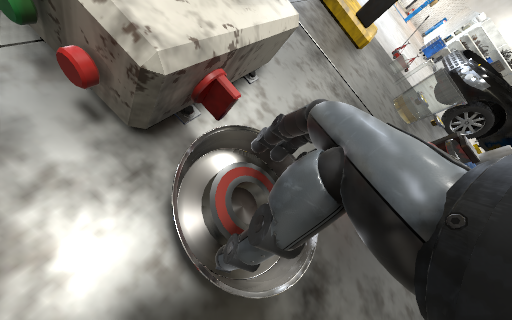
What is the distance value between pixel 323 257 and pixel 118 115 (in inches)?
10.49

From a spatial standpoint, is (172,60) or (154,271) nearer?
(172,60)

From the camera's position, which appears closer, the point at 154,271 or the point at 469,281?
the point at 469,281

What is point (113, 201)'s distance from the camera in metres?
0.16

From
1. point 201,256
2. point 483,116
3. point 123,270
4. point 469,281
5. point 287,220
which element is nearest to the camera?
point 469,281

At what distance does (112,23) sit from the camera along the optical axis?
12.6cm

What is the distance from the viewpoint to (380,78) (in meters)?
0.75

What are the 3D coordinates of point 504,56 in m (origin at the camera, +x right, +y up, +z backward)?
(9.990, 4.161, -8.546)

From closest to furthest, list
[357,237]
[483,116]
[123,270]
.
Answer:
[123,270], [357,237], [483,116]

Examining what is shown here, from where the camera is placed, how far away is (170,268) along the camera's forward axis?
16.6cm

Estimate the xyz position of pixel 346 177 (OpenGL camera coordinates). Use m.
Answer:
(0.032, -0.006, -0.075)

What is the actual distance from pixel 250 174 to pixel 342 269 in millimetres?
183

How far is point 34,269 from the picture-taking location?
12.7 cm

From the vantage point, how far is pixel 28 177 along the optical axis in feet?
0.46

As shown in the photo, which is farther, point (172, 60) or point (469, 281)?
point (172, 60)

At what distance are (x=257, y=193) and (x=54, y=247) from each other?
154mm

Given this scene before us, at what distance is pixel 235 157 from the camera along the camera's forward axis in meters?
0.23

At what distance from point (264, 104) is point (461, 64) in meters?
5.07

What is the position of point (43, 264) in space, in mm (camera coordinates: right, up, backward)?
(-130, -64, -130)

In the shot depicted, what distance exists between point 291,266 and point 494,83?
16.316 ft

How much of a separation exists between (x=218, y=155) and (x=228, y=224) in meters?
0.07

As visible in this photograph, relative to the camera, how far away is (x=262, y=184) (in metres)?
0.21

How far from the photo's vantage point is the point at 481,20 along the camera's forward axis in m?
8.45
